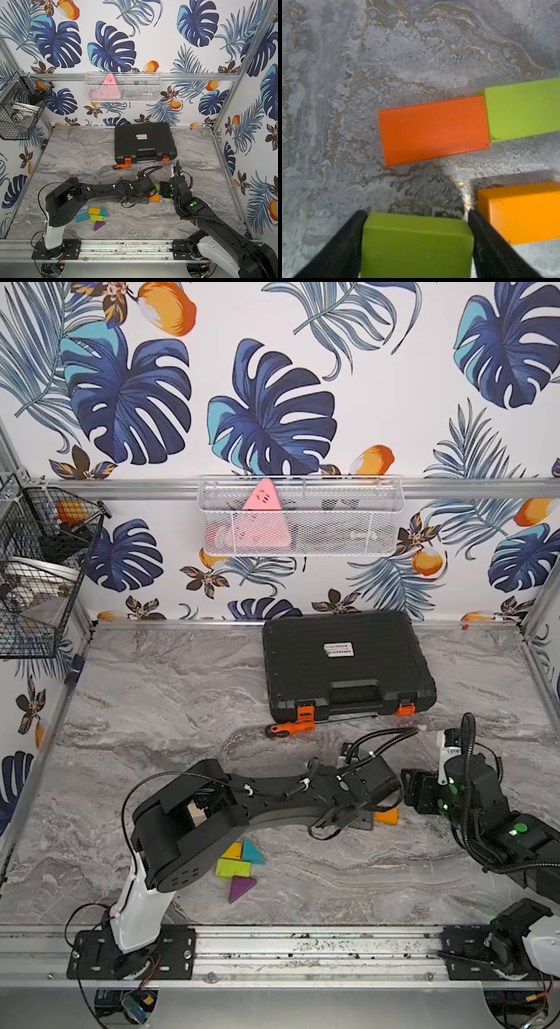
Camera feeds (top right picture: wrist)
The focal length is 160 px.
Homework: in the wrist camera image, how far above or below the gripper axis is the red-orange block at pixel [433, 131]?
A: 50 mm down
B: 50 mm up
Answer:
B
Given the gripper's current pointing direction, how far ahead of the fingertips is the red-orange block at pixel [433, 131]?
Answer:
13 mm
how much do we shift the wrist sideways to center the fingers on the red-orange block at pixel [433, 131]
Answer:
9 mm right
